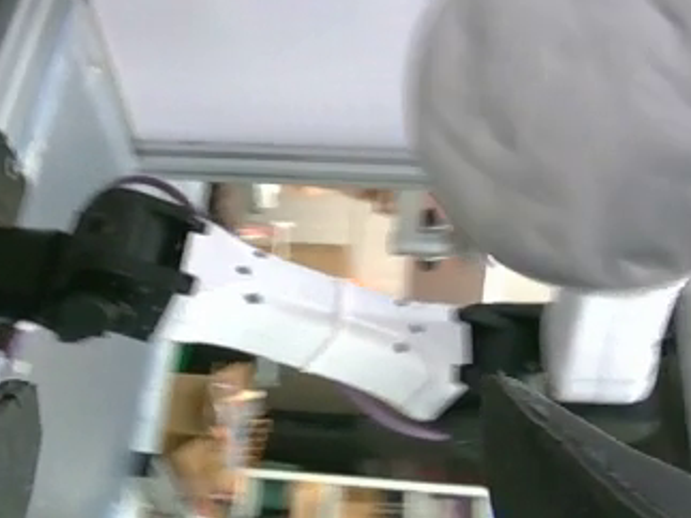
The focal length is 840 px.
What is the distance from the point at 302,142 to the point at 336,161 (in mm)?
42

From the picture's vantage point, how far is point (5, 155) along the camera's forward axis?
56.6 cm

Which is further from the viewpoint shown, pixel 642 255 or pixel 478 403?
pixel 478 403

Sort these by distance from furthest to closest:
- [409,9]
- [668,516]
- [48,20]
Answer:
[409,9] → [48,20] → [668,516]

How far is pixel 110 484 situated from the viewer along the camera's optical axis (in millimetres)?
847

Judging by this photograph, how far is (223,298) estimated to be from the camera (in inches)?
19.77

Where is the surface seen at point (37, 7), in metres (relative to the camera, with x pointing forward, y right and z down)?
(0.624, -0.237, -0.193)

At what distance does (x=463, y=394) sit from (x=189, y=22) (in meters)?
0.424

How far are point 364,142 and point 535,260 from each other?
2.318ft

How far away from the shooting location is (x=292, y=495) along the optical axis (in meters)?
3.817

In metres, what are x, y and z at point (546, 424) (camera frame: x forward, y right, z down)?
(0.118, 0.027, 0.023)

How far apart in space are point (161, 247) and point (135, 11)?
32.9 cm

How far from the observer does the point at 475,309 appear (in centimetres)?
57.9

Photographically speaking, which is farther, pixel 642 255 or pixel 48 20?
pixel 48 20

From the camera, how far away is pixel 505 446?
0.442ft

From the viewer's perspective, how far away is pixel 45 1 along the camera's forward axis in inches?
25.25

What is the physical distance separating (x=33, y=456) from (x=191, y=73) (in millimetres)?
704

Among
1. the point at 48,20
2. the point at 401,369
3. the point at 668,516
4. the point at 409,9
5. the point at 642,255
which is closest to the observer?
the point at 668,516

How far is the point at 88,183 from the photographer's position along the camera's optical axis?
29.77 inches

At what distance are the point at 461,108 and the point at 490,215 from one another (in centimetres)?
2.3

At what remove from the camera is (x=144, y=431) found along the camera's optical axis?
97.0 centimetres

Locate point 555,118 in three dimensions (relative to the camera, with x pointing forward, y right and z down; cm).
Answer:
(17.2, 4.1, -2.8)
